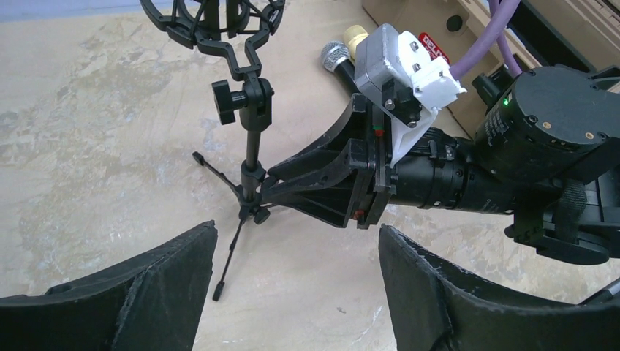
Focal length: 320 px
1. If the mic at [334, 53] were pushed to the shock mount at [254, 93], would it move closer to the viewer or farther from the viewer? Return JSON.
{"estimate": "closer"}
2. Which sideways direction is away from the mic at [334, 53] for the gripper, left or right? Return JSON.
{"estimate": "left"}
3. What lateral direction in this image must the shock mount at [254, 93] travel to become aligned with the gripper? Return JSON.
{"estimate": "right"}
